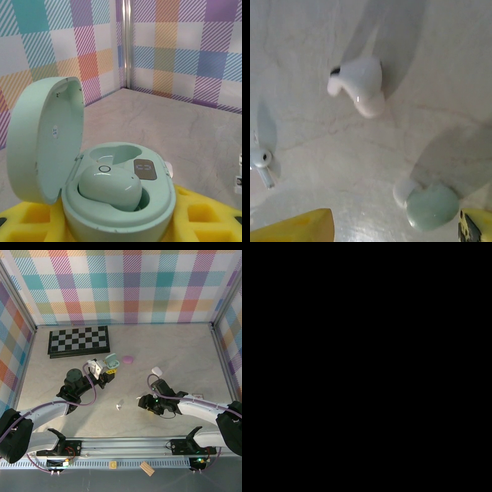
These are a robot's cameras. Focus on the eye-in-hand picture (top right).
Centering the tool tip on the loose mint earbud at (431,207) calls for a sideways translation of 14mm to the right.
